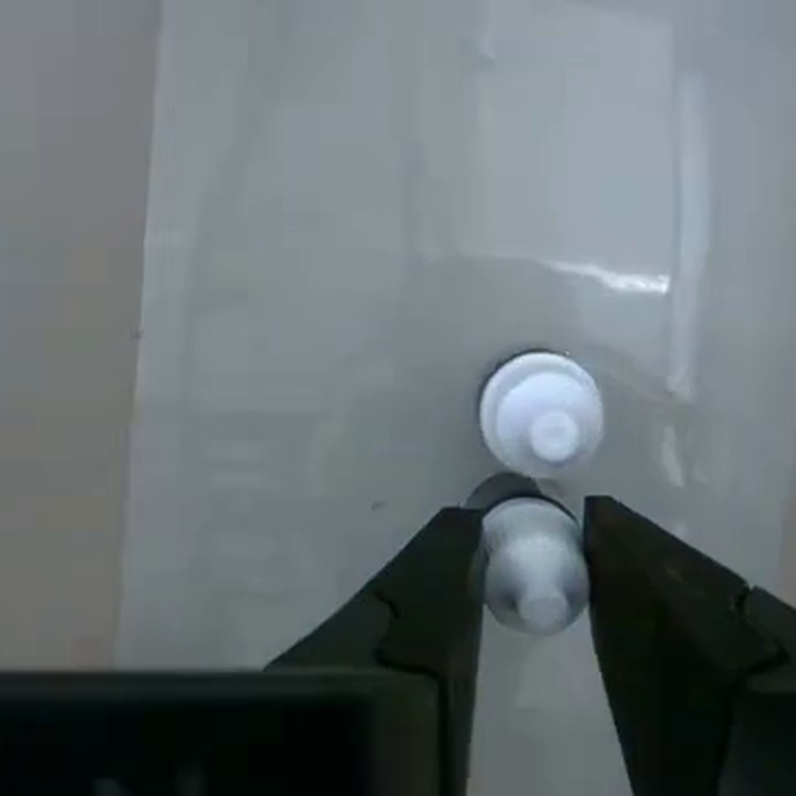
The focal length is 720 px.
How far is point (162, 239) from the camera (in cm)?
12.4
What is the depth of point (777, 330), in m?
0.126
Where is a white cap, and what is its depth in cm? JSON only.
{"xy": [536, 571], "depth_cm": 8.6}
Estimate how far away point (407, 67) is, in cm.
12.2
